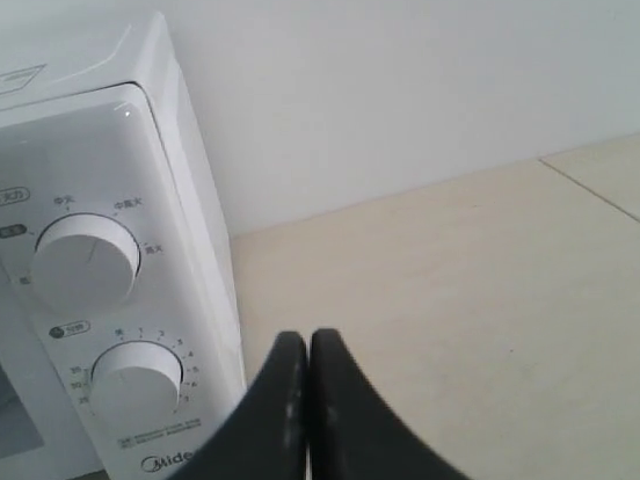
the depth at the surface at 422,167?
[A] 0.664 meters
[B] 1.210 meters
[A] 0.664 meters
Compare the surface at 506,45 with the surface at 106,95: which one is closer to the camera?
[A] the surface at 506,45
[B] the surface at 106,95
[B] the surface at 106,95
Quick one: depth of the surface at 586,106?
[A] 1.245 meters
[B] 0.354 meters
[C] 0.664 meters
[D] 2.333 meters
[C] 0.664 meters
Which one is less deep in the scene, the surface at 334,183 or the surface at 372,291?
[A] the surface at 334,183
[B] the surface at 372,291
[B] the surface at 372,291
